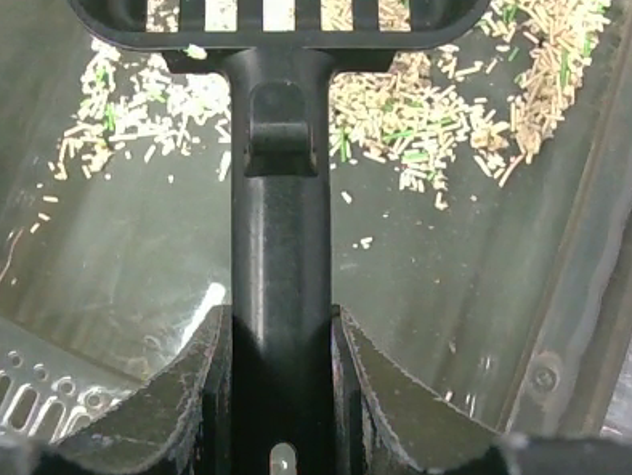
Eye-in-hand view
Depth-wise, which is further back, the surface at (222,381) or the surface at (76,413)? The surface at (76,413).
Could you check which is nearer to the camera, the surface at (105,183) or the surface at (318,387)? The surface at (318,387).
Please report the distance between the lens and the surface at (441,182). (in centimetres) Approx. 26.5 cm.
The surface at (32,361) — depth in centimetres? Approx. 19.5 cm.
Can you estimate how far the surface at (222,381) is from the surface at (318,387) in centimetres? Approx. 2.8 cm.
